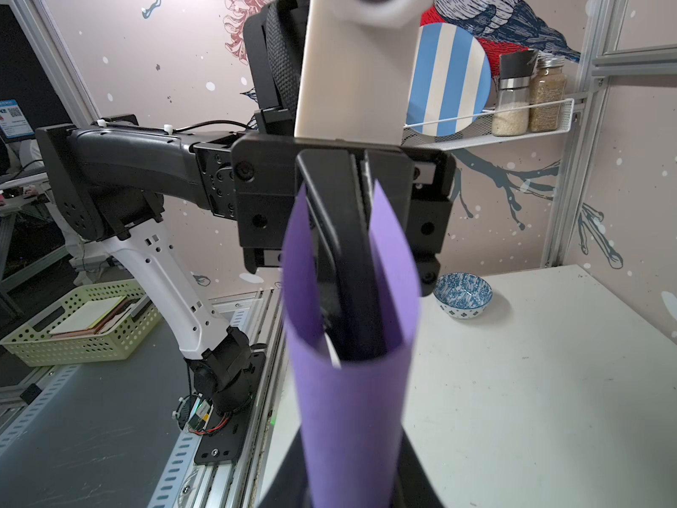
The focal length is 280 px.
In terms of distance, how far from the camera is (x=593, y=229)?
634mm

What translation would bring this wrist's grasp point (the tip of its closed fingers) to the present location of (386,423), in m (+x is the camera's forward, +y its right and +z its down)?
(-0.050, 0.004, -0.024)

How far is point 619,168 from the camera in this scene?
553mm

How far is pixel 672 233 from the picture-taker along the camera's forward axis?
18.79 inches

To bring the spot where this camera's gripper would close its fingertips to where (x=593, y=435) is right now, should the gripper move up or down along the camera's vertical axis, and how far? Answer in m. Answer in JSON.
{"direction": "down", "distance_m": 0.189}

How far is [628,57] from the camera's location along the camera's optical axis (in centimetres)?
46.7

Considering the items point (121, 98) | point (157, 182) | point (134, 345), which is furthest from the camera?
point (134, 345)

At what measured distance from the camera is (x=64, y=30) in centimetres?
53.6

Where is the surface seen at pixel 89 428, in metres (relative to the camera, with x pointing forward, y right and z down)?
(0.541, -0.456, 0.297)

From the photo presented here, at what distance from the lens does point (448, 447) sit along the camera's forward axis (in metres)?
0.41

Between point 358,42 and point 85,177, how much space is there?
0.34 m

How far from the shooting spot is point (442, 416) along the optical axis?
44.9 cm

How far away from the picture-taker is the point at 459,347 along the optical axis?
549mm

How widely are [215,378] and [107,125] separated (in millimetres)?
344

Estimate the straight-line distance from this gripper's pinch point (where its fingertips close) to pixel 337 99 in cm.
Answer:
11.4

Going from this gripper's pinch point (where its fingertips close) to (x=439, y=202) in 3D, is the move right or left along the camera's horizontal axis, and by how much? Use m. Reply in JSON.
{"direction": "right", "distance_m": 0.045}

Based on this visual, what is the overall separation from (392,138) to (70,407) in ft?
2.60

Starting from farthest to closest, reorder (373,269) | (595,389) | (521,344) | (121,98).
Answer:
(121,98), (521,344), (595,389), (373,269)

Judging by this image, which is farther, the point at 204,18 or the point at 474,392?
the point at 204,18

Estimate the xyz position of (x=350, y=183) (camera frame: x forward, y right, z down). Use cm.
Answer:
(9.8, 0.4, -2.3)

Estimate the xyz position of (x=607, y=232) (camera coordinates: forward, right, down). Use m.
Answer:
(0.602, 0.590, -0.044)

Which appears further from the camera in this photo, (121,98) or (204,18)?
(121,98)

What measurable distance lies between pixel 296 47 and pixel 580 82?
2.277 feet

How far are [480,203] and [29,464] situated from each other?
100.4 centimetres

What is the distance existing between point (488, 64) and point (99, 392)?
3.263 feet

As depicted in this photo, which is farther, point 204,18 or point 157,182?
point 204,18

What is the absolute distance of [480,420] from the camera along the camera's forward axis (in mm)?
432
